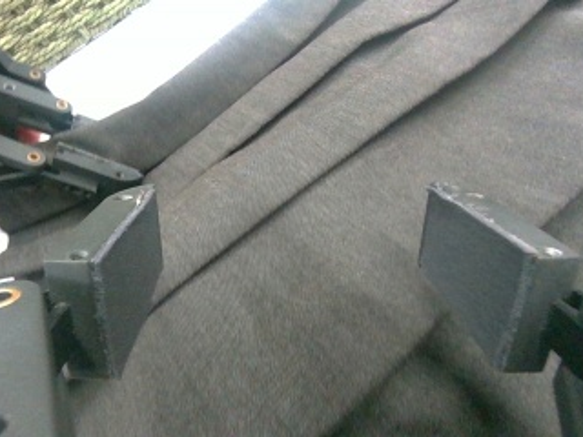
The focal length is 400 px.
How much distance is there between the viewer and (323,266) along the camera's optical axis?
4.75 inches

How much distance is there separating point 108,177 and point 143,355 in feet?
0.321

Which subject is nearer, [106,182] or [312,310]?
[312,310]

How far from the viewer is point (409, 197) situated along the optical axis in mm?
133

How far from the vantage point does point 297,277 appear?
0.394ft

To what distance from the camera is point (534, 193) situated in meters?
0.127

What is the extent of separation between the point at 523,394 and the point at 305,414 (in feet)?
0.158

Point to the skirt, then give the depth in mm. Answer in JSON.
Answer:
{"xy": [316, 182], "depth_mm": 142}

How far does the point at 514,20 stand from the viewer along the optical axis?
6.87 inches

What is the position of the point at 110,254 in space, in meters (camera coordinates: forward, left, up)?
(0.071, 0.033, -0.007)

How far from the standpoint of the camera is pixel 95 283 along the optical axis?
67 millimetres

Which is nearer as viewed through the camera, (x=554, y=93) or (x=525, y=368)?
(x=525, y=368)

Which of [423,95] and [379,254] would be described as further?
[423,95]

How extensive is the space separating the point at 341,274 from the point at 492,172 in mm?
63

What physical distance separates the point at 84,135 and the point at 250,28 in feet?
0.339

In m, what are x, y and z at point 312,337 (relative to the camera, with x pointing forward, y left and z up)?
(0.107, -0.005, -0.032)

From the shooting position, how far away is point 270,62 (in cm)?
20.7

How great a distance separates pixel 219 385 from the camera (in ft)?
0.344
